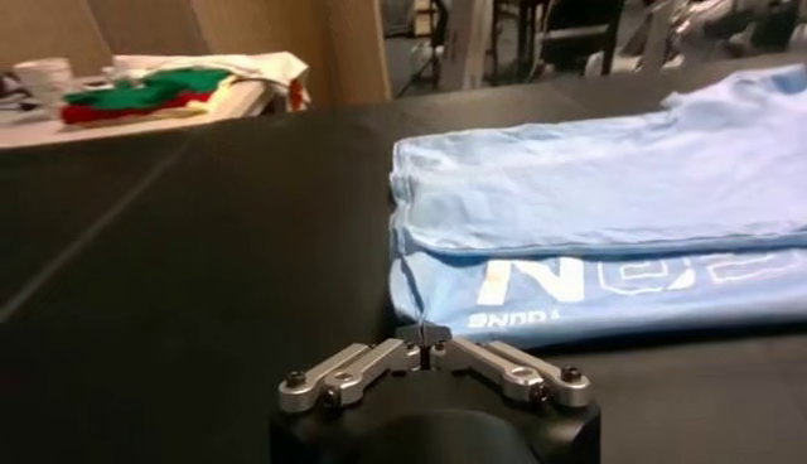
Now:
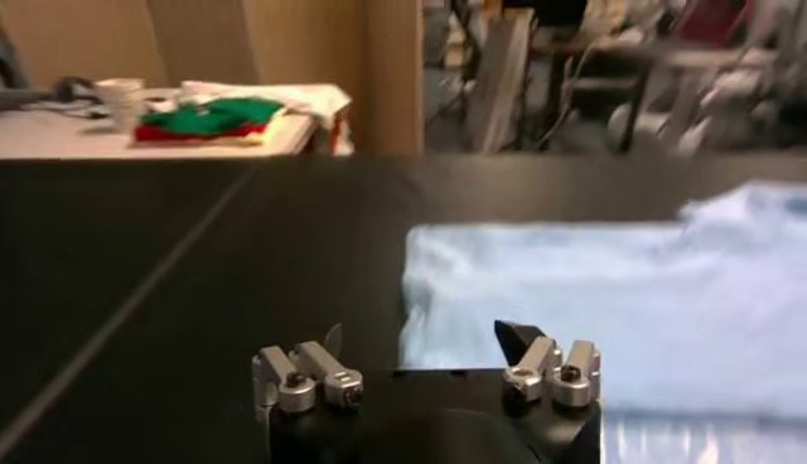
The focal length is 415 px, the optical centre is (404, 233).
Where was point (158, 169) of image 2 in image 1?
[92, 145]
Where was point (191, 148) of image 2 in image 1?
[128, 124]
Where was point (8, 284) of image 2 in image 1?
out of view
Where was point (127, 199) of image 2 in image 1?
[58, 175]
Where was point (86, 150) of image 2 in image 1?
[16, 140]
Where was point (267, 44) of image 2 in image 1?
[213, 26]
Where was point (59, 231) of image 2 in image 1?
out of view
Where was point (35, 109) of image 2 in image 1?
out of view
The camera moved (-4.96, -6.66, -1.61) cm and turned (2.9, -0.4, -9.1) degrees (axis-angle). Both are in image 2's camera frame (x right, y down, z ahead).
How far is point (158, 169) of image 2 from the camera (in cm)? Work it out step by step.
Match in image 1: (92, 145)
Lens distortion: small
With the camera's turn undone = (92, 145) rotated by (-2.9, 0.4, 9.1) degrees = (116, 120)
Shift in y = 120 - 169 = -49 px
Pixels from centre = 120 - 233 = -113 px
Depth = (focal length · move down - pixels from centre · move ahead) / shift = (415 · (-6.66) - (-113) · (-1.61)) / (-49) = (-2763.9 - 181.93) / (-49) = -2945.83 / (-49) = 60.1 cm
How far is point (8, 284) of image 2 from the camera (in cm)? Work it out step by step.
Match in image 1: out of view, so can't triangulate
Estimated depth ≈ 36.6 cm
